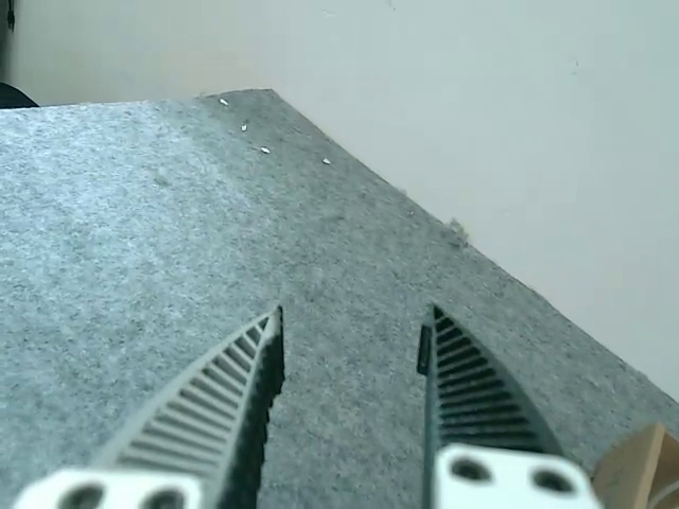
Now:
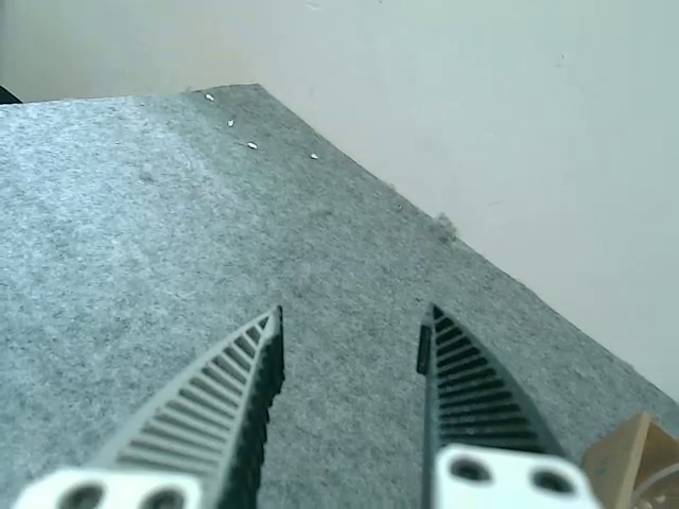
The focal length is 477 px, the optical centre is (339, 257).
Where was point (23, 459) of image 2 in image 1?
[39, 459]
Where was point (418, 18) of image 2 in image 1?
[432, 25]
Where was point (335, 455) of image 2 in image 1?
[347, 460]
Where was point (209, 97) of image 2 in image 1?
[223, 101]
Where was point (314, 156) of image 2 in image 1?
[326, 161]
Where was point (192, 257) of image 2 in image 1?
[206, 260]
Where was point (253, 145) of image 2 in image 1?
[265, 150]
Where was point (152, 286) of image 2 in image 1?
[166, 289]
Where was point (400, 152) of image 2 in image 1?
[412, 157]
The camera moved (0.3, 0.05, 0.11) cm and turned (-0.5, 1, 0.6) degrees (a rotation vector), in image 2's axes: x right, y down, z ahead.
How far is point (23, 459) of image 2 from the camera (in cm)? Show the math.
Same point in image 1: (39, 459)
Lens distortion: small
Without the rotation = (39, 459) rotated by (0.5, -1, -0.6) degrees = (31, 460)
Parallax in x = 31 - 23 = 8 px, too small to triangulate
Estimated depth ~ 22.0 cm
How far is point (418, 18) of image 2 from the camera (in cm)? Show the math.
Same point in image 1: (432, 25)
Lens distortion: small
Without the rotation = (432, 25) rotated by (0.5, -1, -0.6) degrees = (421, 20)
Parallax in x = 421 - 418 = 3 px, too small to triangulate
Estimated depth ~ 50.0 cm
